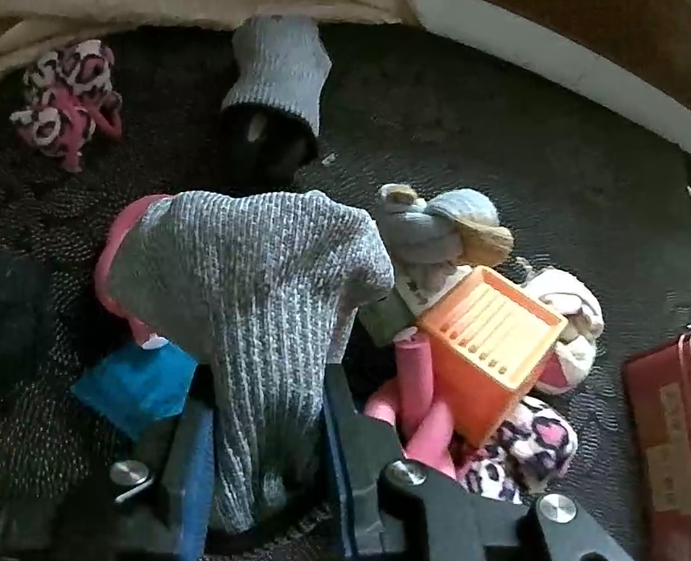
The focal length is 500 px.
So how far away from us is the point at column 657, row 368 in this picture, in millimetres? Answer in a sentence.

The point at column 657, row 368 appears at a camera distance of 280mm.

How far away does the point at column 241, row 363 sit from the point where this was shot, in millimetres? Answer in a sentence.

Seen from the camera, the point at column 241, row 363 lies at a depth of 101mm.

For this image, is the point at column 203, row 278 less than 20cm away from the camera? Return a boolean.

true

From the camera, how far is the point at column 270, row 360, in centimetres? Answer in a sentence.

Measured from the camera, the point at column 270, row 360 is 10.2cm away.

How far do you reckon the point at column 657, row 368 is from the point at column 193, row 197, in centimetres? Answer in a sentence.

Measured point to point, the point at column 657, row 368 and the point at column 193, row 197 are 31.0cm apart.

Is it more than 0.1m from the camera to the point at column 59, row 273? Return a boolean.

true

